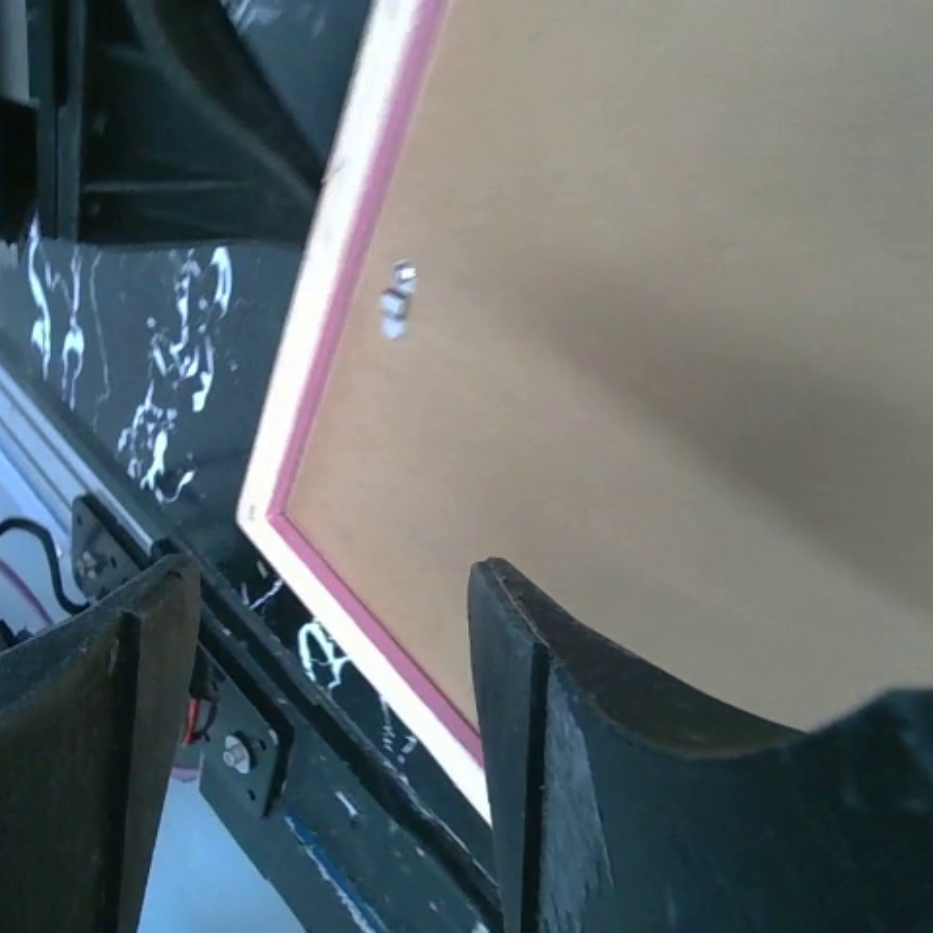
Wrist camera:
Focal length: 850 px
To bring the tool in line with the brown backing board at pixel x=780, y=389, nudge it right.
The forward distance from the fingertips along the gripper's axis to the brown backing board is 40 mm.
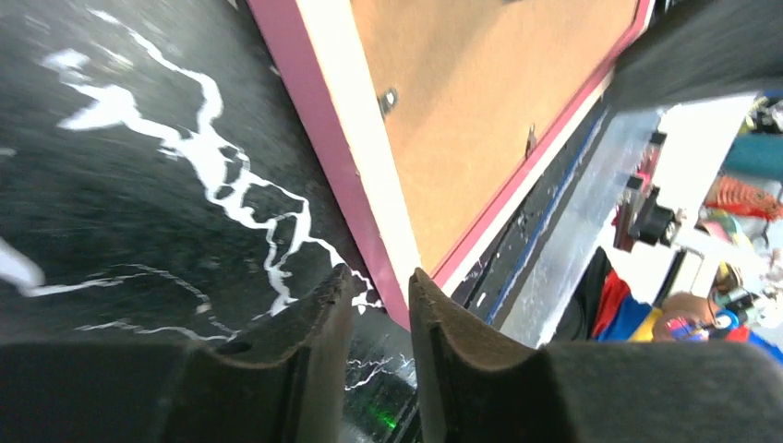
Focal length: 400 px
To bring the tool in line with the brown backing board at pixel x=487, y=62, nudge it right.
The forward distance from the fingertips along the gripper's axis to the brown backing board is 87 mm.
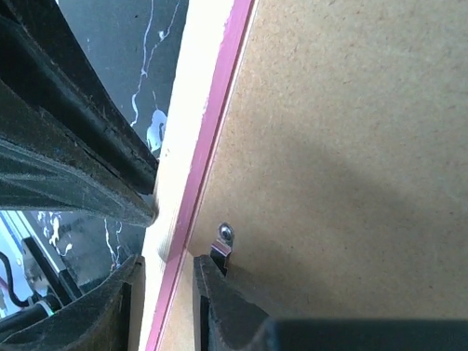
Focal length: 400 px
To bring the tool in line with the brown backing board at pixel x=394, y=185, nudge it right.
